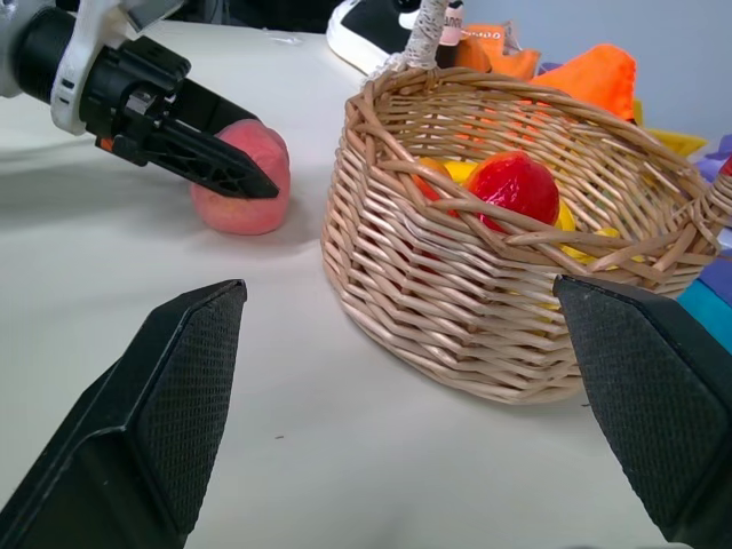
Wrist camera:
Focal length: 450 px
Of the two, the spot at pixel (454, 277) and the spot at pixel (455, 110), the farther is the spot at pixel (455, 110).
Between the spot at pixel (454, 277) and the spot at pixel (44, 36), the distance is 9.1 inches.
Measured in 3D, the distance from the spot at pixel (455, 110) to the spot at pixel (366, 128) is 5.4 inches.
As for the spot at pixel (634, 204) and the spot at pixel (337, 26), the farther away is the spot at pixel (337, 26).
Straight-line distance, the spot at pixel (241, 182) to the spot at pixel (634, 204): 9.3 inches.
